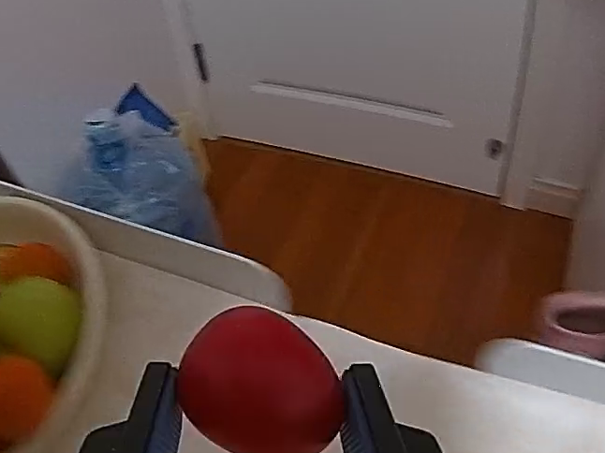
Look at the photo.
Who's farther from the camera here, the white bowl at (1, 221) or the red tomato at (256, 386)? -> The white bowl.
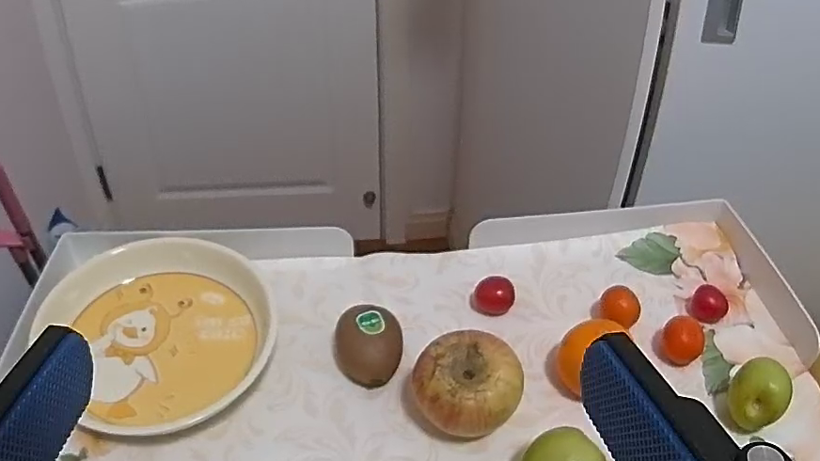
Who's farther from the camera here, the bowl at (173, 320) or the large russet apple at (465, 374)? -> The bowl.
